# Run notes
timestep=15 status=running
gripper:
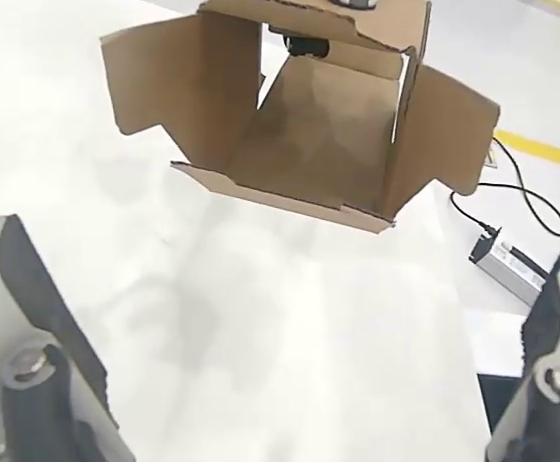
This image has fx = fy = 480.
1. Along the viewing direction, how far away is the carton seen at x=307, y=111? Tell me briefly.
Roughly 25.8 cm from the viewpoint.
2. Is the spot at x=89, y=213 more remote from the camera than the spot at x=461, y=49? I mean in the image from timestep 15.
no
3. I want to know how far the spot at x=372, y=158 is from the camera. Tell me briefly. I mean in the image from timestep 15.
Its depth is about 23.2 cm.
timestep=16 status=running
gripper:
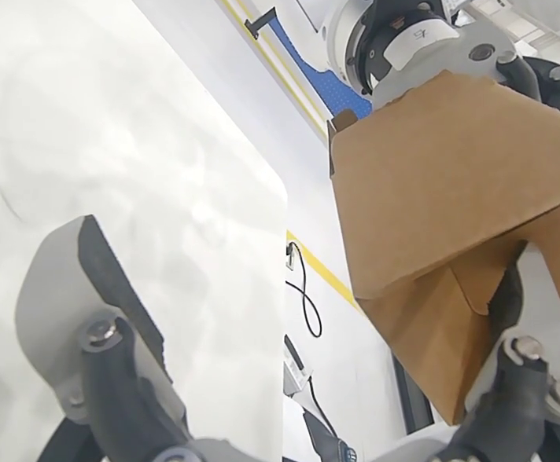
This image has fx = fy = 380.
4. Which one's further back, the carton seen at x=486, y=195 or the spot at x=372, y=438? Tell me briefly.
It would be the spot at x=372, y=438.
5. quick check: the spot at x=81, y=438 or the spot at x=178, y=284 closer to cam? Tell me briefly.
It looks like the spot at x=81, y=438 is nearer.
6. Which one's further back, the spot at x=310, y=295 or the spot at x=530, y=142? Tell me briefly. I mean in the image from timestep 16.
The spot at x=310, y=295 is deeper.
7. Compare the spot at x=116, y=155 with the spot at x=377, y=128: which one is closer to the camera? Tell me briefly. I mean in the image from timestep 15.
The spot at x=377, y=128 is the nearer one.
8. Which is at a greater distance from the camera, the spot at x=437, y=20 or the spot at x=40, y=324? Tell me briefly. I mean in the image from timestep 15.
That's the spot at x=437, y=20.
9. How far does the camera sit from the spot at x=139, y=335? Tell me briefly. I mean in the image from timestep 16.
The camera is 8.4 cm from the spot at x=139, y=335.
